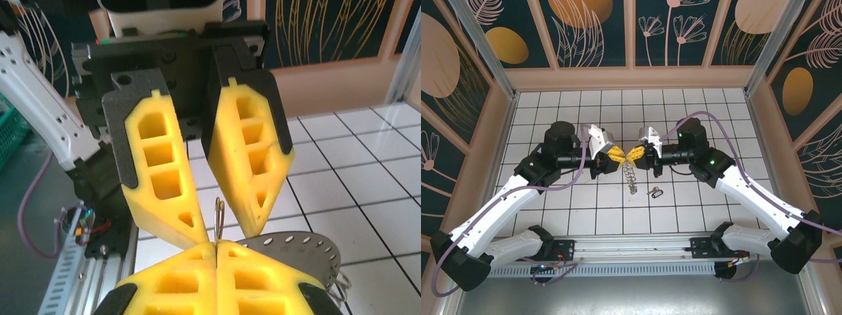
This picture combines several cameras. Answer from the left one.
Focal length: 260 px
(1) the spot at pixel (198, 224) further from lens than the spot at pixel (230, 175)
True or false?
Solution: False.
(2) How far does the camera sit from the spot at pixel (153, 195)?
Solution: 9.5 centimeters.
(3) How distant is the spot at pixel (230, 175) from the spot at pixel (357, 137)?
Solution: 59.9 centimeters.
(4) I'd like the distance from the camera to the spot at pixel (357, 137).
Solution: 61.1 centimeters.
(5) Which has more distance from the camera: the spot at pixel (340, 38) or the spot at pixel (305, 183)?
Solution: The spot at pixel (340, 38).
